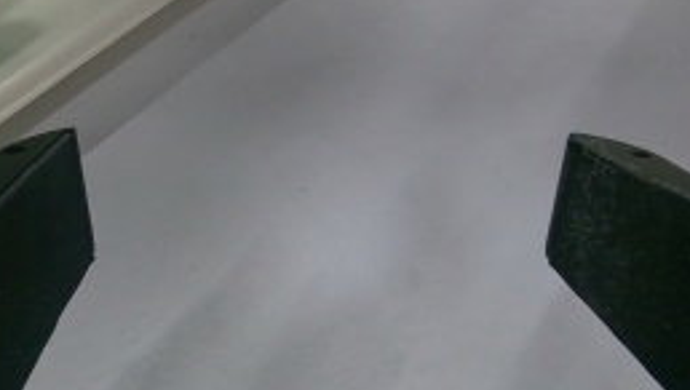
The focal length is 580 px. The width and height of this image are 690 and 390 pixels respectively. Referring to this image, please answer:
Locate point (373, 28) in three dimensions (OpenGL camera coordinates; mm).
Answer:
(8, 53, -183)

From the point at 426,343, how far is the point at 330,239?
1.28 inches

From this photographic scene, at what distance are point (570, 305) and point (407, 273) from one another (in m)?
0.037

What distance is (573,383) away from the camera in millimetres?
128

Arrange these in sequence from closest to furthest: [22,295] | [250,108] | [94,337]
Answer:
[22,295] < [94,337] < [250,108]

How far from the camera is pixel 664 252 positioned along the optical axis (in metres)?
0.080

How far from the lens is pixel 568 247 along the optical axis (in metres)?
0.097

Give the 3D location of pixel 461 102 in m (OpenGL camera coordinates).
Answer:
(0.032, 0.026, -0.169)

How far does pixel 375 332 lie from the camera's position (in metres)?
0.131

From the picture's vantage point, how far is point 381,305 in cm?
13.4

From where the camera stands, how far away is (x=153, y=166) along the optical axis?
14.9cm

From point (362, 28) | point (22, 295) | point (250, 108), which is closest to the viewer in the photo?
point (22, 295)

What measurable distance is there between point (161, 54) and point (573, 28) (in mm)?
129

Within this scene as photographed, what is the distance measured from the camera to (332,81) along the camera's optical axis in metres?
0.170

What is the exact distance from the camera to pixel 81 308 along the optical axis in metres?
0.128

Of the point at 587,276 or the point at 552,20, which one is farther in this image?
the point at 552,20

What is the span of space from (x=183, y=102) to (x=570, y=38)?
12.0 centimetres

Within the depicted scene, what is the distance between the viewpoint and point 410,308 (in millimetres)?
135

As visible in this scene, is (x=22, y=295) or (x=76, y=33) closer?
(x=22, y=295)

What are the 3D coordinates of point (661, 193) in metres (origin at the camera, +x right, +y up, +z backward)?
(0.040, 0.000, -0.079)

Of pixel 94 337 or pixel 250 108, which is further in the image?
pixel 250 108
